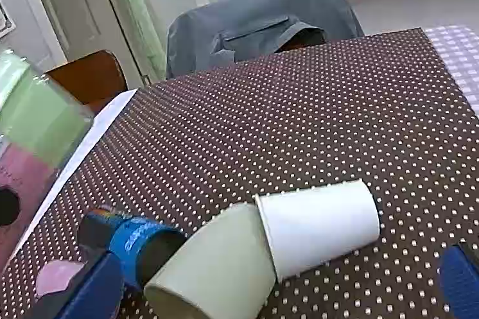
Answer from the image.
Q: Please check if the cup located at column 313, row 226's width goes beyond 3 centimetres.
A: Yes.
Q: What's the distance to the cup located at column 313, row 226 from the camera position? I need it in cm. Leave out the unit.
A: 28.9
